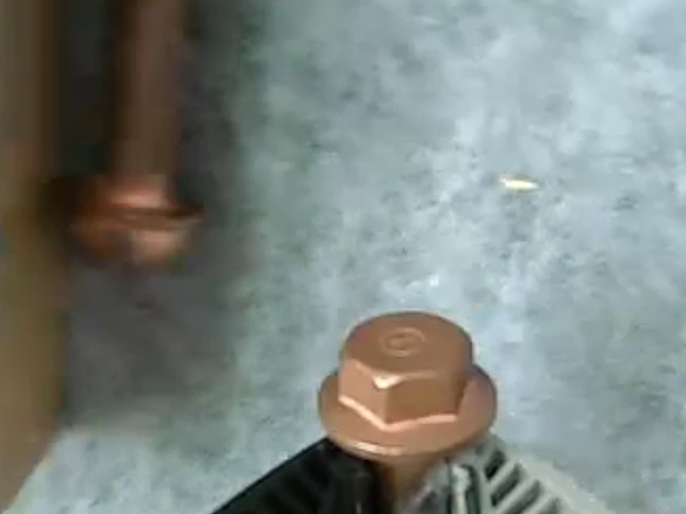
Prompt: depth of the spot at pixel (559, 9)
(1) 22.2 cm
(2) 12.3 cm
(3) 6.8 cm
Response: 2

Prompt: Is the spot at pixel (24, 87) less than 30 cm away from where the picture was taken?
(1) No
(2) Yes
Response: 2

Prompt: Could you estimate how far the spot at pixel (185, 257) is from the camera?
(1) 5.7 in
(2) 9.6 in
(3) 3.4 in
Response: 1

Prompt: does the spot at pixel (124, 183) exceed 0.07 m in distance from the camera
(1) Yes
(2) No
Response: 1

